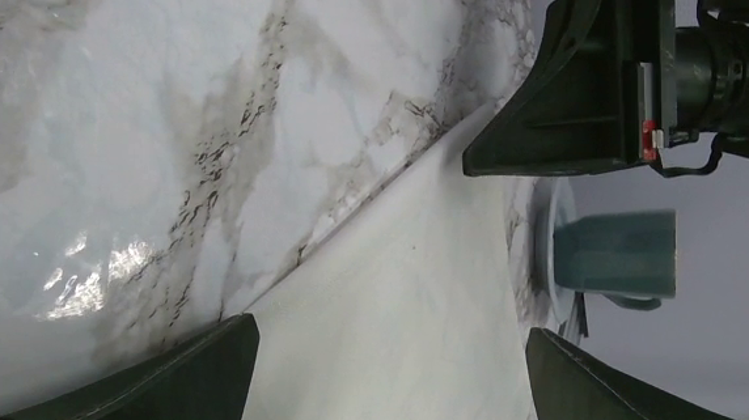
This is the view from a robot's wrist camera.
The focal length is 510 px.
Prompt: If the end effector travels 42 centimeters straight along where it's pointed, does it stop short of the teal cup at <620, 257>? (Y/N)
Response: N.

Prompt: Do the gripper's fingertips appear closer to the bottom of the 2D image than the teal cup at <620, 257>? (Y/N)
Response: Y.

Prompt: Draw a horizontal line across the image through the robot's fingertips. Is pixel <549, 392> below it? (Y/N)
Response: Y.

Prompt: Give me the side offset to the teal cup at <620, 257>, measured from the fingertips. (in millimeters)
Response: 203 millimeters right.

